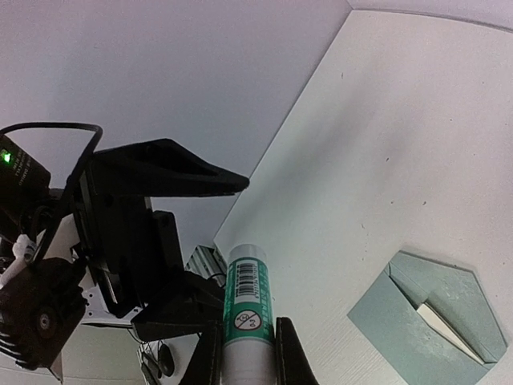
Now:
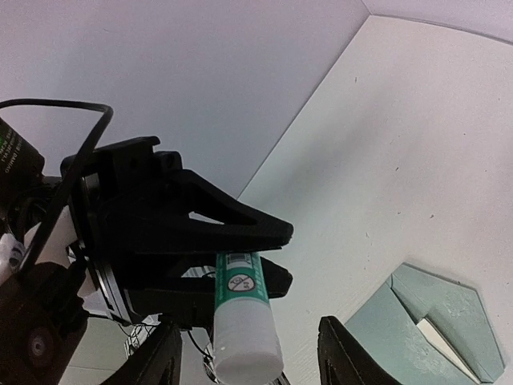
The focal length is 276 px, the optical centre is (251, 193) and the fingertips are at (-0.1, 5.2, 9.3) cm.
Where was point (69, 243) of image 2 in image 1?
[73, 245]
